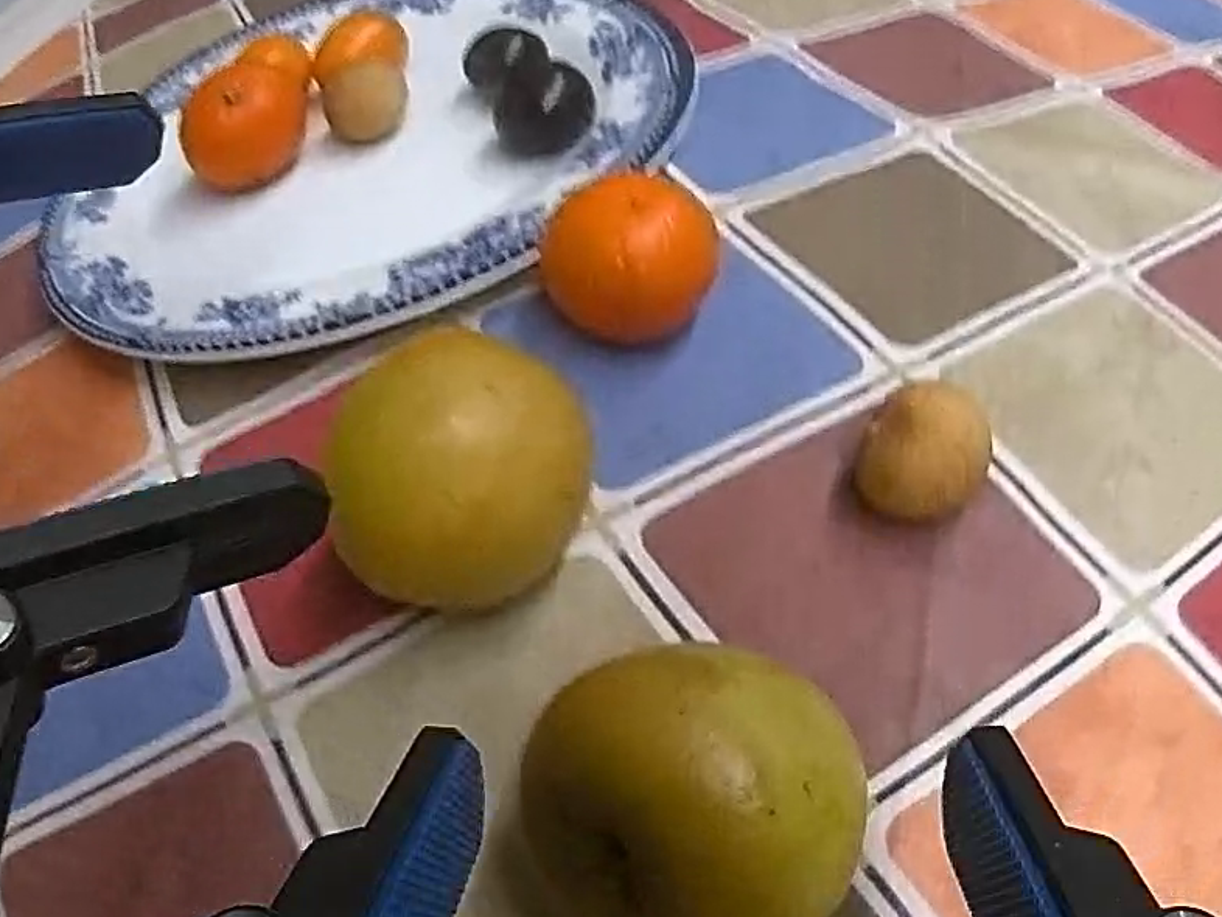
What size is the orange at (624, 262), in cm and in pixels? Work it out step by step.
Real span ~ 3.8 cm
Endpoints: (585, 331), (671, 181)
Apparent span = sqrt((671 - 585)**2 + (331 - 181)**2) = 173 px
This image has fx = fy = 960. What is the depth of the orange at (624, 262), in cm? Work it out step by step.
Depth = focal length * real span / apparent span = 960 * 3.8 / 173 = 21.1 cm
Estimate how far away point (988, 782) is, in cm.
10.5
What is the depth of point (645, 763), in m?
0.12
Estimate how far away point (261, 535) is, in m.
0.11
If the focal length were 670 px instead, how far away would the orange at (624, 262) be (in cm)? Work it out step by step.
Depth = focal length * real span / apparent span = 670 * 3.8 / 173 = 14.7 cm
